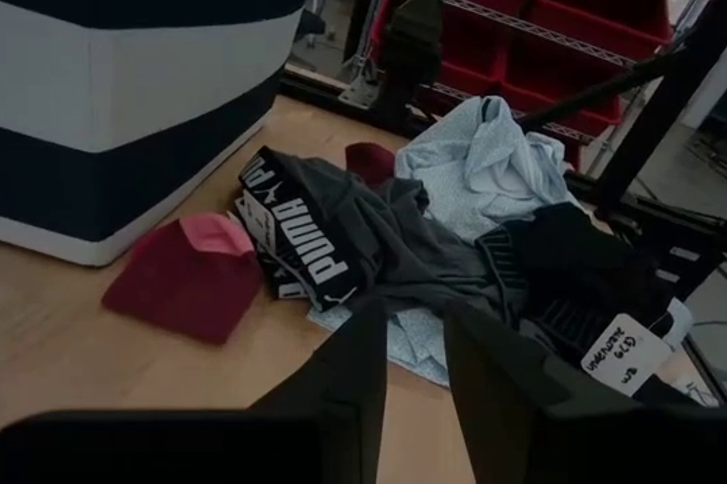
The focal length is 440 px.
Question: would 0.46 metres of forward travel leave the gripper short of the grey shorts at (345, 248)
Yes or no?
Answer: no

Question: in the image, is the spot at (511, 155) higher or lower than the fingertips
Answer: higher

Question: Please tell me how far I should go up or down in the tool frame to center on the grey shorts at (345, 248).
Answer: down: 0.053 metres

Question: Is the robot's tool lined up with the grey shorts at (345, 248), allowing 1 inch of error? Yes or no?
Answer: no

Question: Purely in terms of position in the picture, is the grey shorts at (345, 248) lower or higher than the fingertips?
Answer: higher

